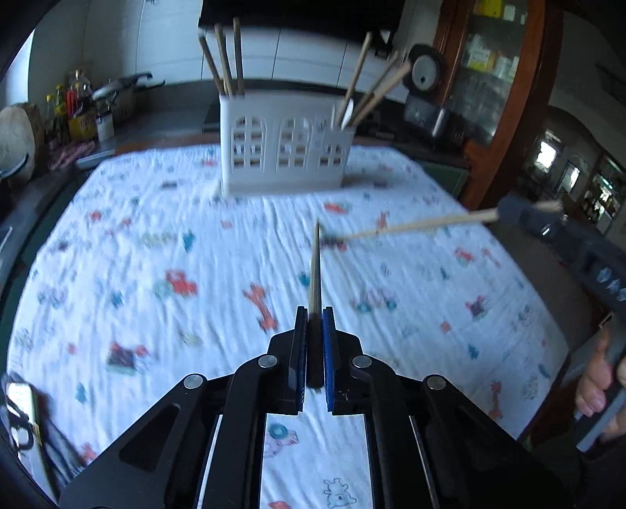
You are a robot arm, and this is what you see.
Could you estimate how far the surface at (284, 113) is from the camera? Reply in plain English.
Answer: 261 mm.
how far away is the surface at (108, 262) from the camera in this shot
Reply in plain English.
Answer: That's 201 mm.
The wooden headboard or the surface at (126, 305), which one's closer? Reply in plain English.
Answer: This image doesn't seem to have a wooden headboard in it.
